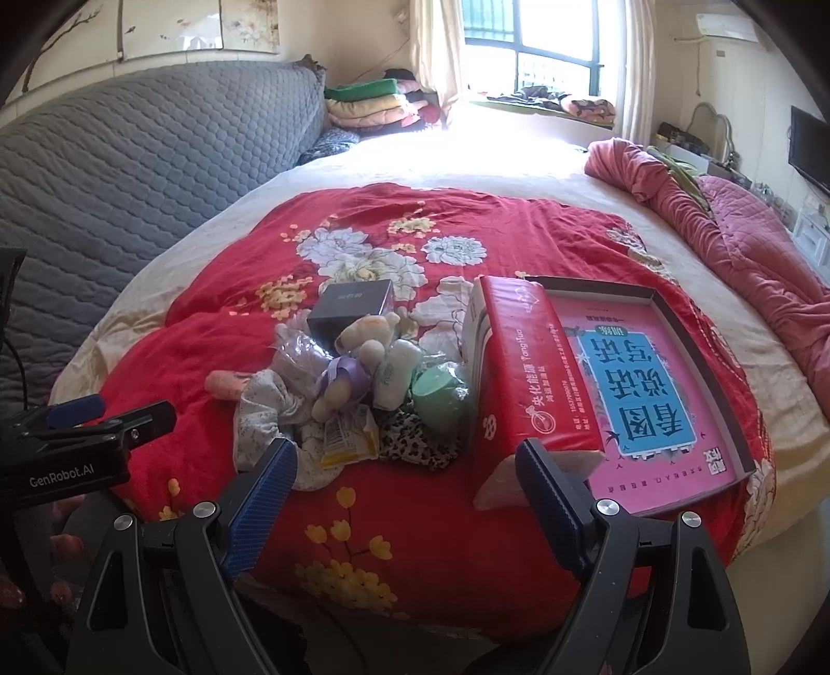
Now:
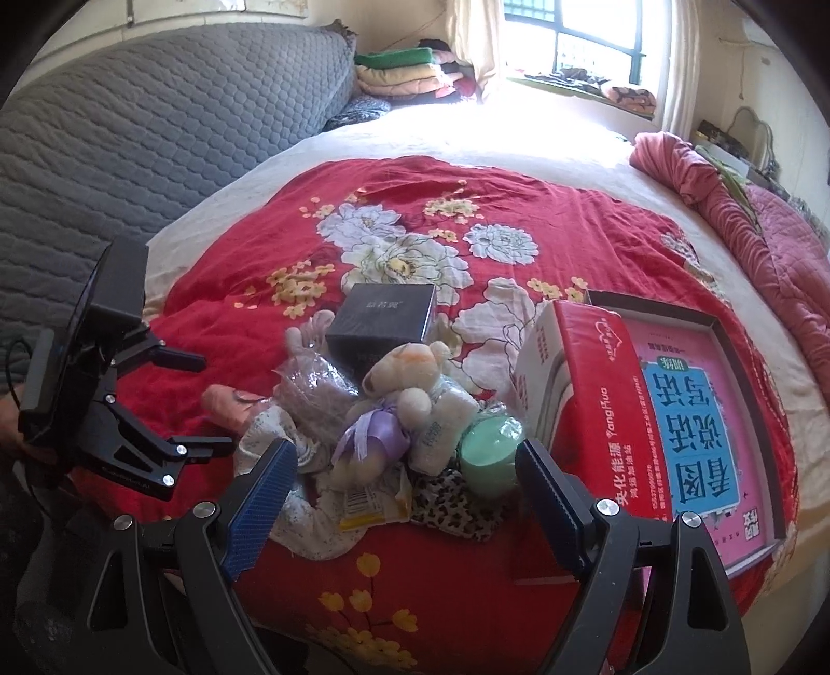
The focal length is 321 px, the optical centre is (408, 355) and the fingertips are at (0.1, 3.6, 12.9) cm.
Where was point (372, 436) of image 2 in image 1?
[340, 367]
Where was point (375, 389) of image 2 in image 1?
[344, 346]
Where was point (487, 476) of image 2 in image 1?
[433, 405]
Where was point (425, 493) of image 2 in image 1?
[389, 433]
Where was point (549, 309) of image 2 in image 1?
[476, 283]
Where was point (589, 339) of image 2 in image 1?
[508, 300]
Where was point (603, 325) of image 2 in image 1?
[522, 290]
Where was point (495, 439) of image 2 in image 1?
[435, 374]
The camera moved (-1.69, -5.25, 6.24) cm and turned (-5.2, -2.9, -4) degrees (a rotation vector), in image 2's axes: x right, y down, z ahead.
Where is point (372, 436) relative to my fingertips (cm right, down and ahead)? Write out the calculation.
In image 1: (340, 367)
Lens distortion: small
Corrected for the turn = (340, 367) rotated by (5.2, 2.9, 4) degrees = (357, 334)
Parallax in y = 334 − 436 = -102 px
Pixels from centre = 334 − 355 = -21 px
Depth = (focal length × move down − pixels from centre × move ahead) / parallax = (321 × (-5.25) − (-21) × 6.24) / (-102) = (-1685.25 − (-131.04)) / (-102) = -1554.21 / (-102) = 15.2 cm
Right of the camera ≈ -1.8 cm
Down from the camera ≈ 4.0 cm
Offset = (right, down, depth) − fingertips = (-1.8, 4.0, 15.2) − (0.1, 3.6, 12.9) = (-1.9, 0.4, 2.3) cm
Would the fingertips close on that exact spot? no
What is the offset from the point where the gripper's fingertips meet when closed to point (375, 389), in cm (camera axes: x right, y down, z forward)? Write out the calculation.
In image 1: (344, 346)
Lens distortion: small
Corrected for the turn = (344, 346) rotated by (5.2, 2.9, 4) degrees = (362, 313)
Parallax in y = 313 − 389 = -76 px
Pixels from centre = 313 − 355 = -42 px
Depth = (focal length × move down − pixels from centre × move ahead) / parallax = (321 × (-5.25) − (-42) × 6.24) / (-76) = (-1685.25 − (-262.08)) / (-76) = -1423.17 / (-76) = 18.7 cm
Right of the camera = (x − centre x) × depth / focal length = (375 − 408) × 18.7 / 321 = -1.9 cm
Down from the camera = (y − centre y) × depth / focal length = (389 − 355) × 18.7 / 321 = 2.0 cm
Offset = (right, down, depth) − fingertips = (-1.9, 2.0, 18.7) − (0.1, 3.6, 12.9) = (-2.0, -1.6, 5.8) cm
Would the fingertips close on that exact spot? no
